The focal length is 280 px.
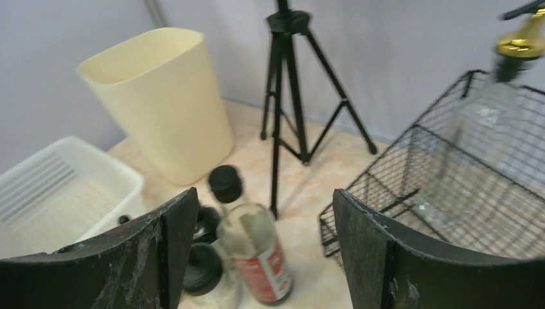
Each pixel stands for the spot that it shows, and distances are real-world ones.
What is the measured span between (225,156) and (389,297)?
0.589 m

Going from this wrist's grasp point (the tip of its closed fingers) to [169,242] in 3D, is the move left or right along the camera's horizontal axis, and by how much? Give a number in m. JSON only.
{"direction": "left", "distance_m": 0.035}

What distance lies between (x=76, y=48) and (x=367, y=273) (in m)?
0.850

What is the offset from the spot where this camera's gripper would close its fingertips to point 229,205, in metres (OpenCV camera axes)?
(-0.037, 0.026, 0.112)

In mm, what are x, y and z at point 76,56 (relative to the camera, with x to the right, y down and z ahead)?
(-495, -252, 694)

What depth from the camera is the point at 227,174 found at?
25.4 cm

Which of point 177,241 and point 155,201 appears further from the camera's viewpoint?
point 155,201

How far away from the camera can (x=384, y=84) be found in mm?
554

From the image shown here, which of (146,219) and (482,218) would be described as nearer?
(146,219)

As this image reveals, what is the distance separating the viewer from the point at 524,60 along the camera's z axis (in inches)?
9.03

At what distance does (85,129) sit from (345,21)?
0.720m

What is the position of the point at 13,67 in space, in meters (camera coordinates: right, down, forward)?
(-0.575, -0.196, 0.610)

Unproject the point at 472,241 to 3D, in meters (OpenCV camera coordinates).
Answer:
(0.299, 0.128, 0.411)

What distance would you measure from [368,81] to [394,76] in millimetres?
53

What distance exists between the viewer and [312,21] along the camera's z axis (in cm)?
56.4

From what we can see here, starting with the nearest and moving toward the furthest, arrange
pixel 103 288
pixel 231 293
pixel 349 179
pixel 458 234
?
pixel 103 288 → pixel 231 293 → pixel 458 234 → pixel 349 179

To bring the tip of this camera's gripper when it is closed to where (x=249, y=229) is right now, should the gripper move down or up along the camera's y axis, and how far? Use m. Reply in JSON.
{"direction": "down", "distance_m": 0.055}

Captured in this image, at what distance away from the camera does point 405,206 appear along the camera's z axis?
45.2cm

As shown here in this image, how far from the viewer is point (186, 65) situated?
47.7 centimetres

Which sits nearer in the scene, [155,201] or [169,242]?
[169,242]

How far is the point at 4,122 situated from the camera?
0.624m

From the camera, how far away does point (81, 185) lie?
0.674m

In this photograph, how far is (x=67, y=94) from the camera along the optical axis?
702 mm

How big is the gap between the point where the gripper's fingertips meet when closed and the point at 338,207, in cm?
3.8

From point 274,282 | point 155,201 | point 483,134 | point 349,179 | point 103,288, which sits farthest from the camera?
point 155,201

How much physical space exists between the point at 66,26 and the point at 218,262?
27.15 inches
